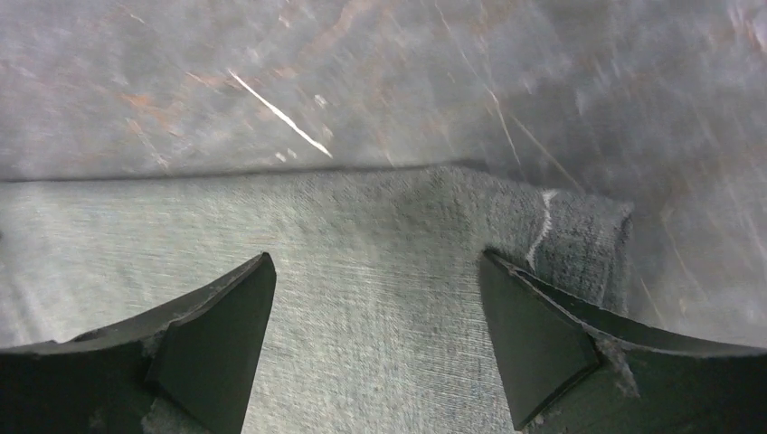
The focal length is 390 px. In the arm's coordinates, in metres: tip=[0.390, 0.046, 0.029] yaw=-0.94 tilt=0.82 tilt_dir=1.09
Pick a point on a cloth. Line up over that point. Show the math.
Cloth: at (376, 363)
Going straight down, the gripper lands at: (400, 248)
Error right in the picture ≈ -0.013 m
Error up in the picture ≈ -0.059 m
Picture right, in the arm's axes = (cos(yaw), sin(yaw)) = (cos(-0.94), sin(-0.94)) = (0.590, -0.808)
Picture up, in the arm's axes = (-sin(yaw), cos(yaw)) = (0.808, 0.590)
Move = error right · picture right + error up · picture up = -0.013 · (0.590, -0.808) + (-0.059) · (0.808, 0.590) = (-0.055, -0.024) m
New position = tip + move = (0.390, 0.046) + (-0.055, -0.024) = (0.335, 0.022) m
Length of the move = √((-0.055)² + (-0.024)²) = 0.060 m
Lined up before the move (within 0.02 m)? 0.060 ≥ 0.02, so no
